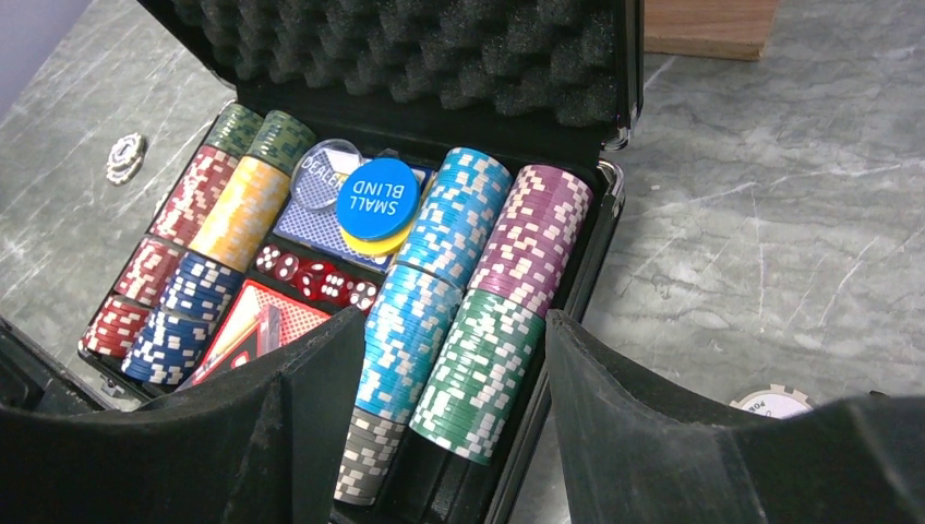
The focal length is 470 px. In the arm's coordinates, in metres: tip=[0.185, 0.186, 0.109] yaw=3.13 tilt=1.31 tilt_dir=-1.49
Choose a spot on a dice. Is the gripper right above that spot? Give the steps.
Dice: pixel (368, 289)
Spot straight below the gripper: (507, 359)
Gap right in the picture ≈ -0.081 m
Gap up in the picture ≈ 0.046 m
Picture right, in the arm's axes = (cos(yaw), sin(yaw)) = (cos(3.13), sin(3.13)) = (-1.000, 0.012)
Picture up, in the arm's axes = (-sin(yaw), cos(yaw)) = (-0.012, -1.000)
Move = gap right × picture right + gap up × picture up = -0.081 × (-1.000, 0.012) + 0.046 × (-0.012, -1.000) = (0.080, -0.047) m
Goal = tip + move = (0.185, 0.186) + (0.080, -0.047) = (0.265, 0.139) m
Distance to move = √(0.080² + (-0.047)²) = 0.093 m
Lined up (within 0.02 m)? 0.093 ≥ 0.02, so no
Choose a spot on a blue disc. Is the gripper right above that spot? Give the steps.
Blue disc: pixel (380, 191)
Spot straight below the gripper: (507, 359)
Gap right in the picture ≈ -0.070 m
Gap up in the picture ≈ 0.097 m
Picture right, in the arm's axes = (cos(yaw), sin(yaw)) = (cos(3.13), sin(3.13)) = (-1.000, 0.012)
Picture up, in the arm's axes = (-sin(yaw), cos(yaw)) = (-0.012, -1.000)
Move = gap right × picture right + gap up × picture up = -0.070 × (-1.000, 0.012) + 0.097 × (-0.012, -1.000) = (0.069, -0.098) m
Goal = tip + move = (0.185, 0.186) + (0.069, -0.098) = (0.254, 0.088) m
Distance to move = √(0.069² + (-0.098)²) = 0.120 m
Lined up (within 0.02 m)? 0.120 ≥ 0.02, so no
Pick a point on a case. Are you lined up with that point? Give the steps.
Case: pixel (416, 76)
Spot straight below the gripper: (507, 359)
Gap right in the picture ≈ -0.040 m
Gap up in the picture ≈ 0.152 m
Picture right, in the arm's axes = (cos(yaw), sin(yaw)) = (cos(3.13), sin(3.13)) = (-1.000, 0.012)
Picture up, in the arm's axes = (-sin(yaw), cos(yaw)) = (-0.012, -1.000)
Move = gap right × picture right + gap up × picture up = -0.040 × (-1.000, 0.012) + 0.152 × (-0.012, -1.000) = (0.038, -0.152) m
Goal = tip + move = (0.185, 0.186) + (0.038, -0.152) = (0.223, 0.034) m
Distance to move = √(0.038² + (-0.152)²) = 0.157 m
Lined up (within 0.02 m)? 0.157 ≥ 0.02, so no
